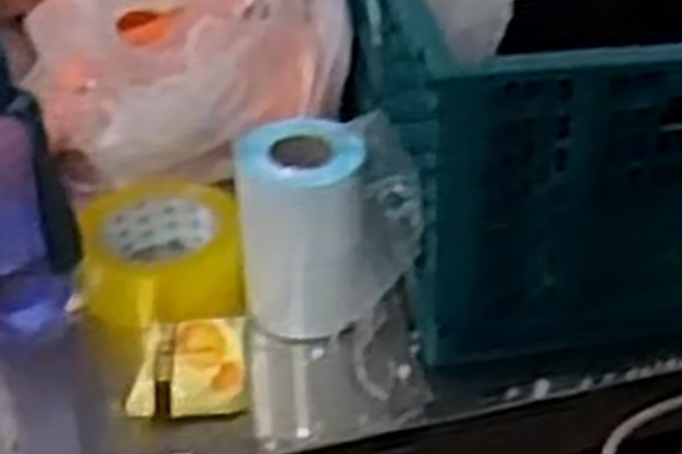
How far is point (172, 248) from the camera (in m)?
0.945
